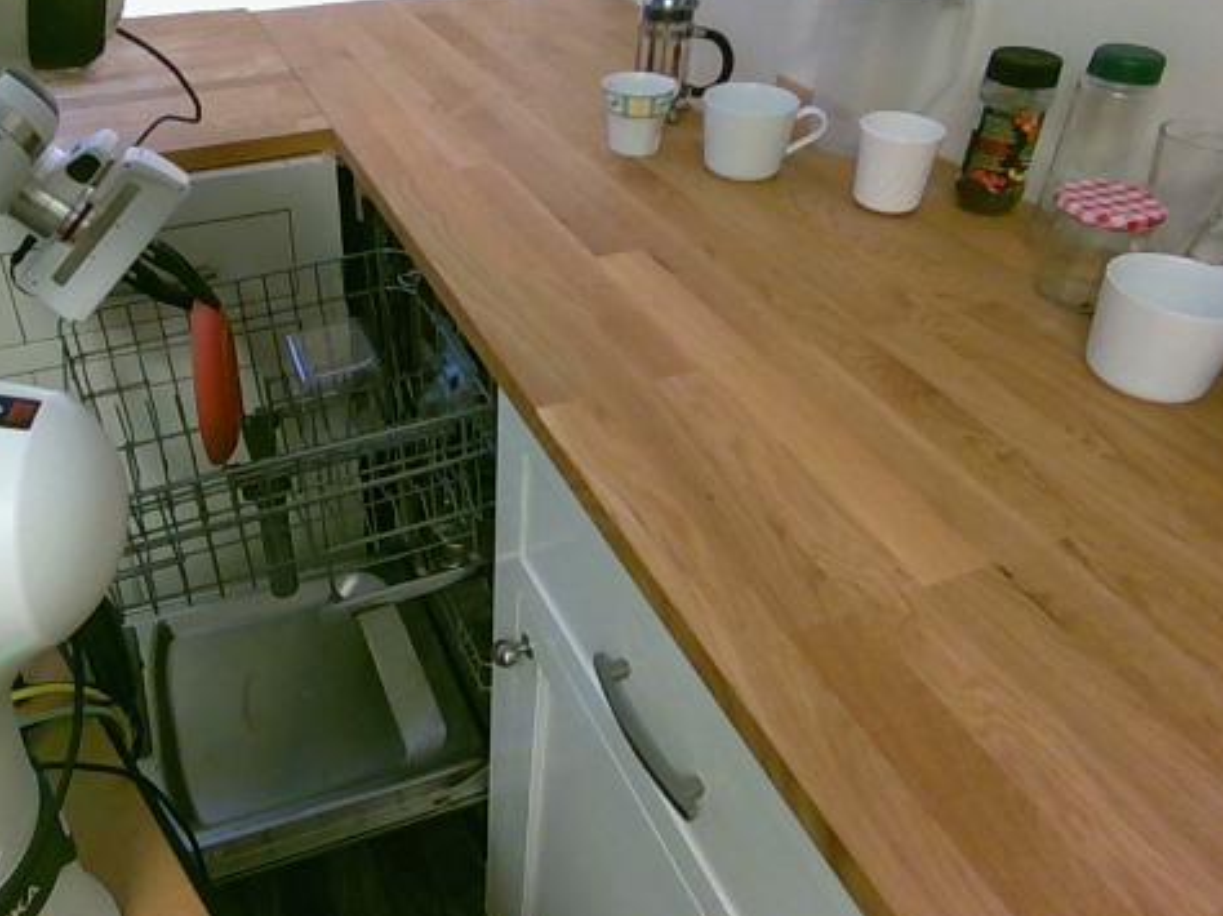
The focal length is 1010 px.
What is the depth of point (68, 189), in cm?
98.5
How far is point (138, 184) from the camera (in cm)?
101.0
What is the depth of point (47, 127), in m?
0.916
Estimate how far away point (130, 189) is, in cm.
101.4
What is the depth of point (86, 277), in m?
1.048
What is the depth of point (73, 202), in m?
0.991
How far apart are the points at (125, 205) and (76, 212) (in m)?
0.047
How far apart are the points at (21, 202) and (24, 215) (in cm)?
1.4
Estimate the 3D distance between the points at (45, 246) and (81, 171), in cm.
9.9
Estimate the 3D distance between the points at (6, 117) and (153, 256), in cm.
21.7
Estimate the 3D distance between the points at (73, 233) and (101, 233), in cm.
2.8
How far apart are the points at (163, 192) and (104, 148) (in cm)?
7.0
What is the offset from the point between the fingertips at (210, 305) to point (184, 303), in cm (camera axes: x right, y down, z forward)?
-2.3, -0.2, -1.7
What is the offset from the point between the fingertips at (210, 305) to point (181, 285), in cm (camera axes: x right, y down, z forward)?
-2.3, -2.1, -2.7
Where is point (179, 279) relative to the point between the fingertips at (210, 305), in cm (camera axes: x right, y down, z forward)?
-2.5, -2.6, -3.0
